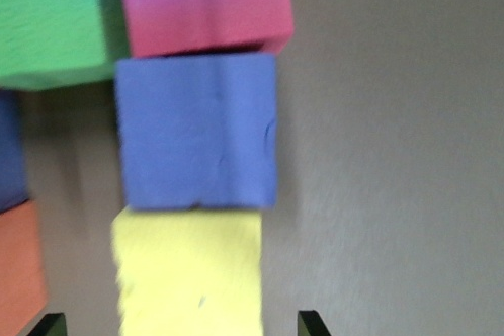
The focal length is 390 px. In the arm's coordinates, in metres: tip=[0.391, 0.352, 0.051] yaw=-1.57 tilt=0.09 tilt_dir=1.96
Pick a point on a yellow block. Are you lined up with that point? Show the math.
Yellow block: pixel (189, 263)
Going straight down, the gripper lands at: (182, 316)
Gap right in the image ~ 0.004 m
Gap up in the image ~ 0.025 m
Image right, in the arm's axes = (cos(yaw), sin(yaw)) = (cos(-1.57), sin(-1.57)) = (0.001, -1.000)
Image up, in the arm's axes = (-sin(yaw), cos(yaw)) = (1.000, 0.001)
Move = gap right * image right + gap up * image up = 0.004 * (0.001, -1.000) + 0.025 * (1.000, 0.001) = (0.025, -0.004) m
New position = tip + move = (0.391, 0.352) + (0.025, -0.004) = (0.416, 0.348) m
Length of the move = sqrt(0.025**2 + (-0.004)**2) = 0.025 m
Lined up (within 0.02 m)? 0.025 >= 0.02, so no
